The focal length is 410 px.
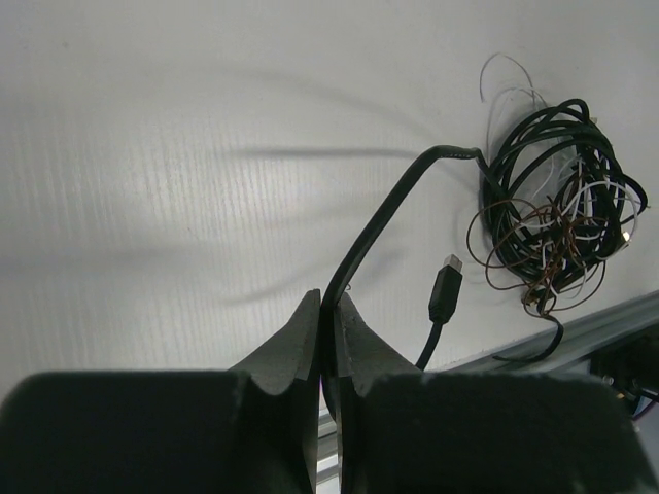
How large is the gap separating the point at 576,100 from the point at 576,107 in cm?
2.7

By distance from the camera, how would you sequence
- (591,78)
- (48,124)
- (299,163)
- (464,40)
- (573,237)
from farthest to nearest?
(591,78)
(573,237)
(464,40)
(299,163)
(48,124)

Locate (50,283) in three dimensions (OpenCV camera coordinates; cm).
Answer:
(-13.3, 1.3, 20.3)

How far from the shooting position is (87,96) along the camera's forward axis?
7.77 inches

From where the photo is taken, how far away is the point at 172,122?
0.217m

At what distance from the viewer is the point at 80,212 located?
0.204m

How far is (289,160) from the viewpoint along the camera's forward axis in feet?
0.824

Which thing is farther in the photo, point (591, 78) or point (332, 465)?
point (591, 78)

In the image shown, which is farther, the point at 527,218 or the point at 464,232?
the point at 527,218

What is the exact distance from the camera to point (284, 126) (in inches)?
9.67

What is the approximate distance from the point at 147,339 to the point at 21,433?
0.215m

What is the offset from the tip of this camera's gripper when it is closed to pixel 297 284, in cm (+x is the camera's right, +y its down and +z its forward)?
(-1.2, 0.1, 11.9)

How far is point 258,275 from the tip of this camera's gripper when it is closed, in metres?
0.111

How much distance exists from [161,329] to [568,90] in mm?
410

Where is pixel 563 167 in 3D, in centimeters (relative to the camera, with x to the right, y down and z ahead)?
(24.2, -8.8, 38.1)

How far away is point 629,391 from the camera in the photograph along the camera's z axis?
487 millimetres

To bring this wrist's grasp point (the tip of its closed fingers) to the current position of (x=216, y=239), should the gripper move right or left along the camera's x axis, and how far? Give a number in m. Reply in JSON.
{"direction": "left", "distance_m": 0.058}

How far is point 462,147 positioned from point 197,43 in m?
0.210

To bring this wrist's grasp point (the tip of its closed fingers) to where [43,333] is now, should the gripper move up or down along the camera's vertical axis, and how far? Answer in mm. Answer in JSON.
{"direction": "down", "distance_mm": 22}

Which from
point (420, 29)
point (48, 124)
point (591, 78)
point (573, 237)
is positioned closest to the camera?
point (48, 124)

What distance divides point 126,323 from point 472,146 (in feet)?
0.925

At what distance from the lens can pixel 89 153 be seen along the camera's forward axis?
7.93 inches

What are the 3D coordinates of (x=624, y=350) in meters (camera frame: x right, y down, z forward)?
(0.392, 0.118, 0.492)

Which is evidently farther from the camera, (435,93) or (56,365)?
(435,93)

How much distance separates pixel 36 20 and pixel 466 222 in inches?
11.97

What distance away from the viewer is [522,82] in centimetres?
33.8

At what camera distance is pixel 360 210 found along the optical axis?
281 millimetres
